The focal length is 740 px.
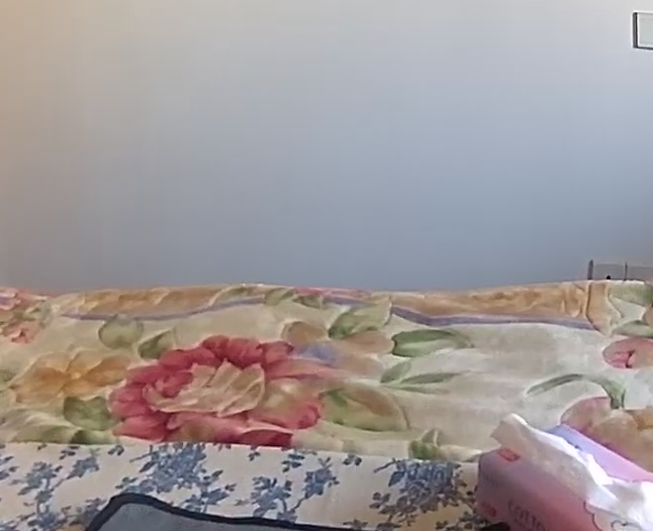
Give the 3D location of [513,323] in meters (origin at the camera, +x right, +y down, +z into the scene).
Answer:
(0.236, 0.070, 0.908)

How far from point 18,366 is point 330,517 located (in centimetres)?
56.1

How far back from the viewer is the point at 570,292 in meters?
0.960

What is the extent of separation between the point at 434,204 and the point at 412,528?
4.160ft

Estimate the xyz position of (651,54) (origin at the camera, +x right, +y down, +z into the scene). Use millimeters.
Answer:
(723, -502, 1508)

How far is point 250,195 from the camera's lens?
71.91 inches

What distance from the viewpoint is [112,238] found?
195.0cm

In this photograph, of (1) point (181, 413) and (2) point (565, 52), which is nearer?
(1) point (181, 413)

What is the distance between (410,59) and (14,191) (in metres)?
1.160

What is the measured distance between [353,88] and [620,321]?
992 mm

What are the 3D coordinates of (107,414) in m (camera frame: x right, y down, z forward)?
(-0.245, 0.160, 0.778)

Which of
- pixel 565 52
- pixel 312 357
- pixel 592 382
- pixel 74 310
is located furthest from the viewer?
pixel 565 52

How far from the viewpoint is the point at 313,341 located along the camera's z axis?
3.034 feet

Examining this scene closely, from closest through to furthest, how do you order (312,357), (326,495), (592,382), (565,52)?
(326,495)
(592,382)
(312,357)
(565,52)

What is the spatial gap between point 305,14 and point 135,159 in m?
0.580

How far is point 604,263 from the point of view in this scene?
166.2cm

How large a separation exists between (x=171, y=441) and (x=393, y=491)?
256 mm

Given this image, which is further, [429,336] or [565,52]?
[565,52]

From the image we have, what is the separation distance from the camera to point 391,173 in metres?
1.731

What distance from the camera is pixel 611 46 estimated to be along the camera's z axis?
1.527 metres

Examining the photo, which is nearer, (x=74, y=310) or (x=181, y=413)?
(x=181, y=413)

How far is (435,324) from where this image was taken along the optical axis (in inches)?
36.60

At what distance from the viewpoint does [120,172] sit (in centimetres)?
189.0
